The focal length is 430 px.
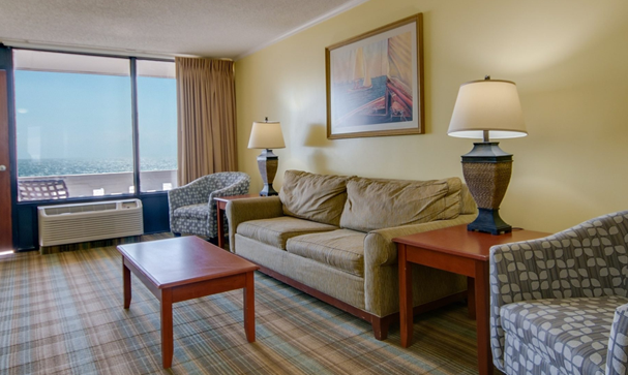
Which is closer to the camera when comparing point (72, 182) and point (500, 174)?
point (500, 174)

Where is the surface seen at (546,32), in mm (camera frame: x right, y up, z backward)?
(1315, 876, -2411)

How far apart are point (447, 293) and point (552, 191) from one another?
0.86 m

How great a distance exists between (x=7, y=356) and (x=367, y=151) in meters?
2.81

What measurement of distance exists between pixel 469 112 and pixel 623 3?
0.90 metres

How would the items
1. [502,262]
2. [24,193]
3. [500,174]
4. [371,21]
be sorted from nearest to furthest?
[502,262], [500,174], [371,21], [24,193]

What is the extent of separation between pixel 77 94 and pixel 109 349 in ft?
12.7

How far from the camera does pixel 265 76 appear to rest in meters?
5.17

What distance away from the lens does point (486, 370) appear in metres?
1.85

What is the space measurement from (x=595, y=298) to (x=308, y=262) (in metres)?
1.65

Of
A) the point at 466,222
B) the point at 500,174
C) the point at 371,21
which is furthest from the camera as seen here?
the point at 371,21

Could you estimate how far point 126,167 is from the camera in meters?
5.45

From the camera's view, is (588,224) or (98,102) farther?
(98,102)

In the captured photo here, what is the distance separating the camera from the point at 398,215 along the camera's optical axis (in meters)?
2.82

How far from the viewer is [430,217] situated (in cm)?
269

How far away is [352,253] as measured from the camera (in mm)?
2493

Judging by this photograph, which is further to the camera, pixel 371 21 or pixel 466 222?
pixel 371 21

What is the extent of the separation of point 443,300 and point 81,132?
15.2 feet

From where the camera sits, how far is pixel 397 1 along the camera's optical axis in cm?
329

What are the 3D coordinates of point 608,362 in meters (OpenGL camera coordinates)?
(0.82, -0.48, -1.18)

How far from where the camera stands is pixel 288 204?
3.98 metres

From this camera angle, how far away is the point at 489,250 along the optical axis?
179cm

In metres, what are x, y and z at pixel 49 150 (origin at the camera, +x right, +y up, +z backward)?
(-3.11, 0.44, -5.00)
